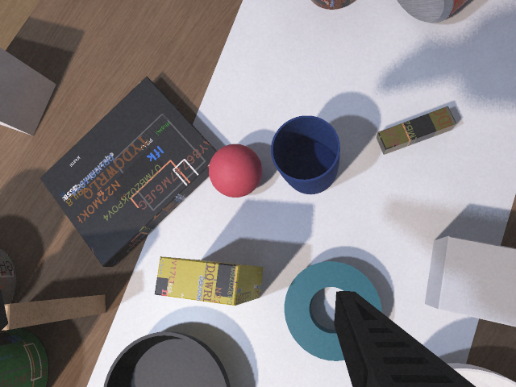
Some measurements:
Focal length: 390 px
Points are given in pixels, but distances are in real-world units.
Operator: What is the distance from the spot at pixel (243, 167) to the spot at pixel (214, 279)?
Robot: Roughly 0.09 m
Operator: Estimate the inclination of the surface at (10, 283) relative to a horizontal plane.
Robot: Roughly 90 deg
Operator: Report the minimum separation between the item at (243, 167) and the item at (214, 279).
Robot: Roughly 0.05 m
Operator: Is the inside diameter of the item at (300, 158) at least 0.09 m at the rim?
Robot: No
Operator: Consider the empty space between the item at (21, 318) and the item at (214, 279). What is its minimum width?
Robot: Roughly 0.08 m
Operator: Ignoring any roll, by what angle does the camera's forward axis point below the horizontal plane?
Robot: Roughly 74 deg
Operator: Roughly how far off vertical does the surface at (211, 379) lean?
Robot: Roughly 90 deg
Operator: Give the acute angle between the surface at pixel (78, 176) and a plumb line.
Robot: Roughly 90 deg
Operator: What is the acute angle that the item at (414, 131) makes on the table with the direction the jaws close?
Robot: Roughly 18 deg
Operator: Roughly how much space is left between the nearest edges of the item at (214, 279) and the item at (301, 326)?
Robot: Roughly 0.02 m
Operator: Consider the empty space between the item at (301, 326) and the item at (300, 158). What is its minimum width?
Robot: Roughly 0.05 m
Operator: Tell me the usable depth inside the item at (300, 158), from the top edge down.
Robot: Roughly 0.05 m
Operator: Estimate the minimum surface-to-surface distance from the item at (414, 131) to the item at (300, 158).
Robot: Roughly 0.03 m
